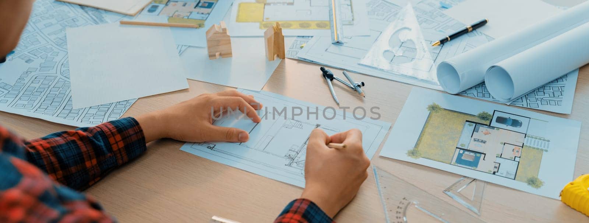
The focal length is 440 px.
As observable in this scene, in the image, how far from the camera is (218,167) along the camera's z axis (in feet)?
2.69

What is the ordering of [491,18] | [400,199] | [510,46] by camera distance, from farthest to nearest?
[491,18]
[510,46]
[400,199]

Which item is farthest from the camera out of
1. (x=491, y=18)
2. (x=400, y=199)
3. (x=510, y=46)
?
(x=491, y=18)

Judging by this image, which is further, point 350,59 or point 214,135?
point 350,59

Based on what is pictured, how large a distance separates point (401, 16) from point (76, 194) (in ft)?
3.32

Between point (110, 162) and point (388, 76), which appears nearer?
point (110, 162)

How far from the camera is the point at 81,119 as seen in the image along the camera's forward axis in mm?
948

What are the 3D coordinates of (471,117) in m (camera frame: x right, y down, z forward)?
(0.37, 0.01, 0.92)

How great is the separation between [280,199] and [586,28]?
0.80 m

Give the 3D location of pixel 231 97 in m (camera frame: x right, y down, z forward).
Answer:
(-0.13, -0.03, 0.92)

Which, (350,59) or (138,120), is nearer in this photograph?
(138,120)

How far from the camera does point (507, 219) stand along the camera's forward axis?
0.71 meters

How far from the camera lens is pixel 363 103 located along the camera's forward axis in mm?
962

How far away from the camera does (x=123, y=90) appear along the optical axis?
103cm

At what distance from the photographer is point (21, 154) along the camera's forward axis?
47 centimetres

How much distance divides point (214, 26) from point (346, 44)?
0.34 meters

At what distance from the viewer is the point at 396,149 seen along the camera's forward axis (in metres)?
0.84

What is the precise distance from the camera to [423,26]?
1.20m

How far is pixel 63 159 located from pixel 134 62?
42cm

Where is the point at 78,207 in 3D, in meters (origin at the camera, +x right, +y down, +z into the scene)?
(-0.21, 0.09, 0.43)

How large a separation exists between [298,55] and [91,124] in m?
0.51

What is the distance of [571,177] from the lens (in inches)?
30.4

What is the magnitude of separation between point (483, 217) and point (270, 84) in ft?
1.77
